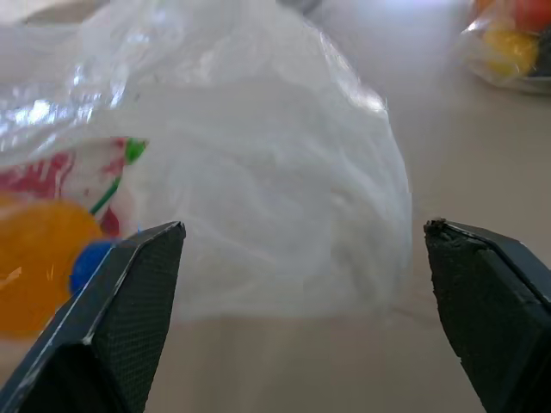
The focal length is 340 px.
Tell me the distance between point [129, 352] and point [114, 401]. (in centimeters)

0.8

Find the depth of point [129, 352]. (in centimeters)

6.4

the depth at point [487, 248] (centimeters)?

7.4

Please determine whether point [436, 262] is closer to the camera than point [496, 306]. Write 1 for yes and 0 for no.

0

Say how much deeper point [510, 76] sits than point [114, 401]. (in centimeters)

16.5

Tell me how far it is between point [487, 248] and point [510, 76]. (in centimeters)

21.5

Point [505, 266]: more than 3 cm from the lens or not? Write 1 for yes and 0 for no.

1

